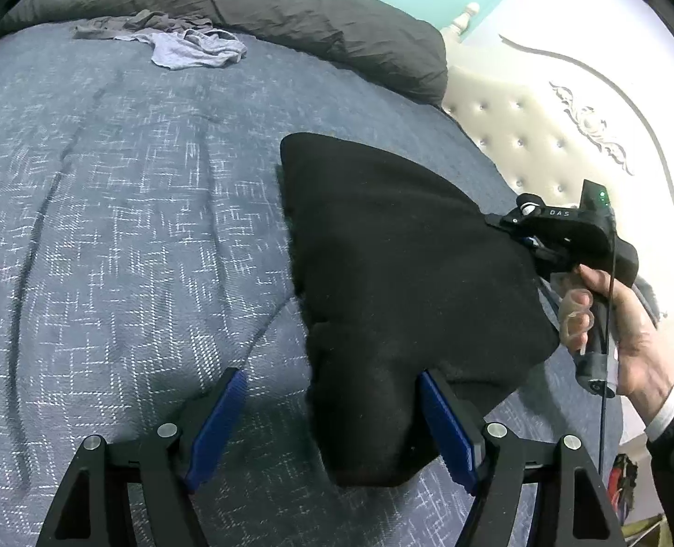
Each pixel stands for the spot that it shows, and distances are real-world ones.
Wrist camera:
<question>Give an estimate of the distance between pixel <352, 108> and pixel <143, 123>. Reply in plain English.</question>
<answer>The real-world distance between pixel <352, 108> and pixel <143, 123> is approximately 38 cm.</answer>
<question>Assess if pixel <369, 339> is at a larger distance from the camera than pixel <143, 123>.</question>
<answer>no</answer>
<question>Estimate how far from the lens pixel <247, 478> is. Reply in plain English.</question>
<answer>The distance from the camera to pixel <247, 478> is 10 cm.</answer>
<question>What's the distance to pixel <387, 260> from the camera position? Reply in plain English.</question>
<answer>Pixel <387, 260> appears at a camera distance of 16 cm.</answer>
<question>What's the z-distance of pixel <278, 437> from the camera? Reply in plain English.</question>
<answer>The z-distance from the camera to pixel <278, 437> is 12 cm.</answer>
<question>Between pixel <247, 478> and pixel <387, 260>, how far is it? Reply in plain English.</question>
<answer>The distance of pixel <387, 260> from pixel <247, 478> is about 13 cm.</answer>
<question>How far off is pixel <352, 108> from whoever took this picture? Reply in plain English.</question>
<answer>Looking through the camera, pixel <352, 108> is about 46 cm away.</answer>
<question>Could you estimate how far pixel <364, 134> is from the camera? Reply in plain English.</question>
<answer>The distance between the lens and pixel <364, 134> is 40 cm.</answer>
